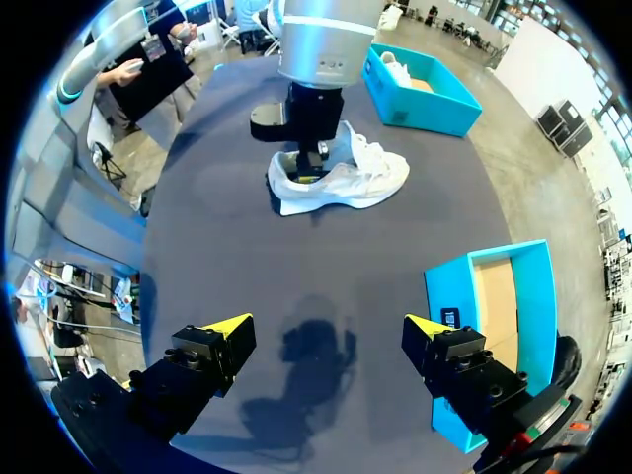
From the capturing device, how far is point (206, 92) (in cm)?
54.2

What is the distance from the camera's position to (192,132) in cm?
46.9

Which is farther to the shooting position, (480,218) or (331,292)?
(480,218)

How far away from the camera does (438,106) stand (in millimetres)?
416

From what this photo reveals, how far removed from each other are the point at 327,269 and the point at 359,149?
221 millimetres

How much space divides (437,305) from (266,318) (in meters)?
0.313

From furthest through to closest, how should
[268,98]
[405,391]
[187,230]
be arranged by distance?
[268,98] → [187,230] → [405,391]

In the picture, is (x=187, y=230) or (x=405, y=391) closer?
(x=405, y=391)

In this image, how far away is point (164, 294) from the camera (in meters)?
0.334

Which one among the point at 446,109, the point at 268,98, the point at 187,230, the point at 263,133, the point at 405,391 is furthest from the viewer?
the point at 268,98

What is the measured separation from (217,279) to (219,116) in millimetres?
502

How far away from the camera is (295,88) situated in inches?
7.41

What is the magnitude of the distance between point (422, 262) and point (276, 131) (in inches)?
13.79

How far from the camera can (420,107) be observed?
1.405ft

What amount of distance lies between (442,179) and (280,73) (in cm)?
45.3

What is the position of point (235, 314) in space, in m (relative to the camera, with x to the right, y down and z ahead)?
(-0.174, 0.133, 0.340)

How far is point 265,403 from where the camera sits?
291 millimetres

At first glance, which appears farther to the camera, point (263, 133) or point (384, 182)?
point (384, 182)

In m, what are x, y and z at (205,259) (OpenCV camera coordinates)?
(-0.250, 0.033, 0.366)

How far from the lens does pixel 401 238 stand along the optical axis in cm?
40.4

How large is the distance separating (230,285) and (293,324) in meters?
0.139

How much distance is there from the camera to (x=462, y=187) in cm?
46.1

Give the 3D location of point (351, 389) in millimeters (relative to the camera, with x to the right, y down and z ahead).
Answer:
(39, 269, 311)
